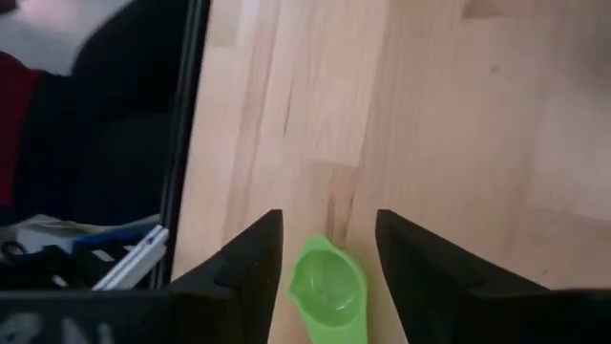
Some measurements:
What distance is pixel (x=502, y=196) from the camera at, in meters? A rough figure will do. 0.16 m
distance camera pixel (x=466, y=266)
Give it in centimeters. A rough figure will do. 7 cm
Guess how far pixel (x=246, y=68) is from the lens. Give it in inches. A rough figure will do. 11 in
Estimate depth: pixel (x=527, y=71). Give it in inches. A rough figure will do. 6 in
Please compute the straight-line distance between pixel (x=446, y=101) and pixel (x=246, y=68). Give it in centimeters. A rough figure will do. 17 cm
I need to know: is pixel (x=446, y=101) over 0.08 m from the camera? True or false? true
